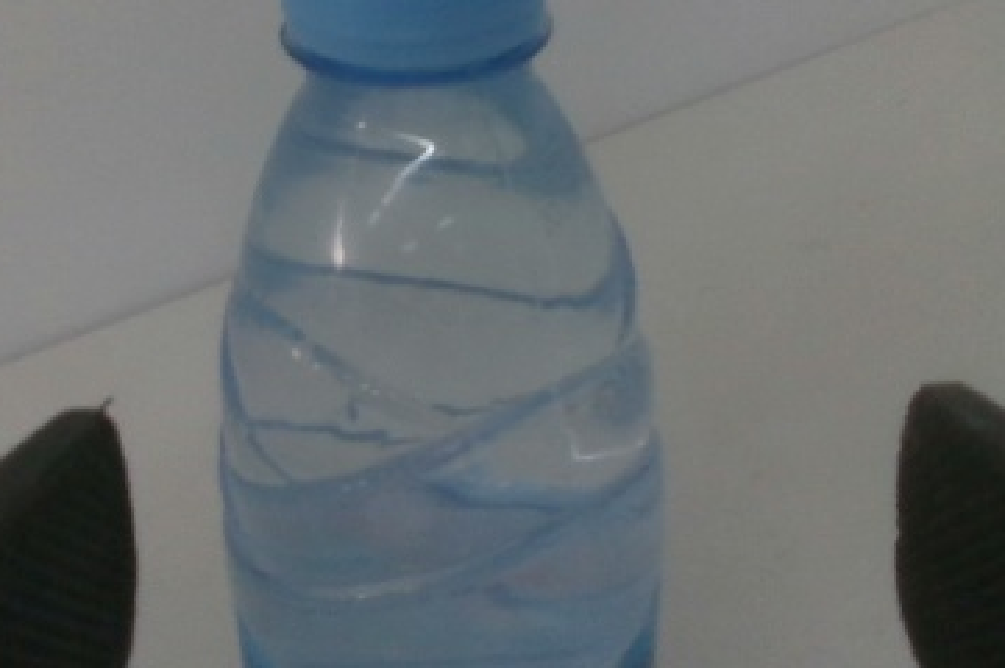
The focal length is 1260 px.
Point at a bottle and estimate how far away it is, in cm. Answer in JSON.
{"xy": [444, 468], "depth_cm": 30.0}
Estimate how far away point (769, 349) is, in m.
0.336
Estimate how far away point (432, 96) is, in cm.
40.2
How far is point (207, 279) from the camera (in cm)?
38.2
